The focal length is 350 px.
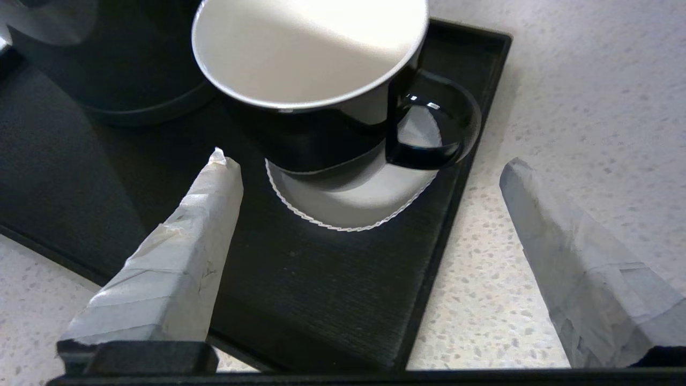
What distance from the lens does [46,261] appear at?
20.5 centimetres

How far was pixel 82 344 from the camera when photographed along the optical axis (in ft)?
0.212

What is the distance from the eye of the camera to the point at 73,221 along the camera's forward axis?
21.5 centimetres

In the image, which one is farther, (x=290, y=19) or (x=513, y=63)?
(x=513, y=63)

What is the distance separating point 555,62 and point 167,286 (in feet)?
0.890

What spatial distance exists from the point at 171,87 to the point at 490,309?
22.3cm

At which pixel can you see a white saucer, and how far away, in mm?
(343, 207), 199 mm

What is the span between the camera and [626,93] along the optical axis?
22.4 centimetres

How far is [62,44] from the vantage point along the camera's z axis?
0.183 m

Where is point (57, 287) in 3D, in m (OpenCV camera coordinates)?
(-0.167, 0.053, 0.198)

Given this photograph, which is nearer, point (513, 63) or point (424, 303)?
point (424, 303)

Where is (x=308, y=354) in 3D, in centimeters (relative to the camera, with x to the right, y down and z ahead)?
(-1.8, 8.0, 17.3)

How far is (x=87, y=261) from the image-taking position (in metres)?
0.203

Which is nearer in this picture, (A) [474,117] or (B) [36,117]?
(A) [474,117]

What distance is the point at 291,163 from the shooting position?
157 mm

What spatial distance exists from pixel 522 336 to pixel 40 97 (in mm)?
358

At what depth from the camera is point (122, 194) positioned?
8.64 inches

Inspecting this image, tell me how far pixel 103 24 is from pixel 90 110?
8.2 cm
